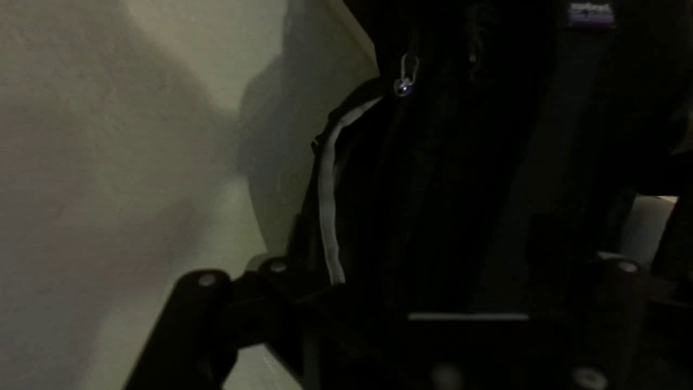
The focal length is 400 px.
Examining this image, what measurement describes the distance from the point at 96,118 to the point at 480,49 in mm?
223

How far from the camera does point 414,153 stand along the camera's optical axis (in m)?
0.249

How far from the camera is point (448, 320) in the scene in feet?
0.315

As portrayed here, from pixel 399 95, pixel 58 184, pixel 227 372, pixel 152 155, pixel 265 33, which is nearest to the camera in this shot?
pixel 227 372

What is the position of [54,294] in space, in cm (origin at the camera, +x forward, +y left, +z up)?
(16.3, 12.1, -4.0)

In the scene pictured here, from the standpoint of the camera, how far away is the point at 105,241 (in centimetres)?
18.6

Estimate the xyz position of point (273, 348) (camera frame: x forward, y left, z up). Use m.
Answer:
(0.115, 0.022, -0.044)

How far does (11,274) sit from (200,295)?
0.109m

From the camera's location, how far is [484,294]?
9.01 inches

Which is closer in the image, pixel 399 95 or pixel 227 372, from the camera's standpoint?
pixel 227 372

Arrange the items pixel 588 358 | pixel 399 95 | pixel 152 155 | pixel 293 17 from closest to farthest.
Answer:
pixel 588 358
pixel 152 155
pixel 399 95
pixel 293 17

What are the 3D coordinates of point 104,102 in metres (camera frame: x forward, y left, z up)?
(0.211, 0.130, 0.050)

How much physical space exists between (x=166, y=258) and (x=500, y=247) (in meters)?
0.183

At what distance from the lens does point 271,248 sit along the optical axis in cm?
26.3

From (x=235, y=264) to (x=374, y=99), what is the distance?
13.0 centimetres

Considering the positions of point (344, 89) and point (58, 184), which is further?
point (344, 89)

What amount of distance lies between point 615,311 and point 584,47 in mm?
209

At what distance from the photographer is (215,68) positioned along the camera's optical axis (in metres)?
0.290

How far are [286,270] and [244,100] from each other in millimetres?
220

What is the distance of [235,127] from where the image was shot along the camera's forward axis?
0.283m

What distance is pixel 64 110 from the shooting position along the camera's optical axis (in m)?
0.193

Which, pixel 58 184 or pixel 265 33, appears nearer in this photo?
pixel 58 184

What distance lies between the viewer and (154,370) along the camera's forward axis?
0.255 ft
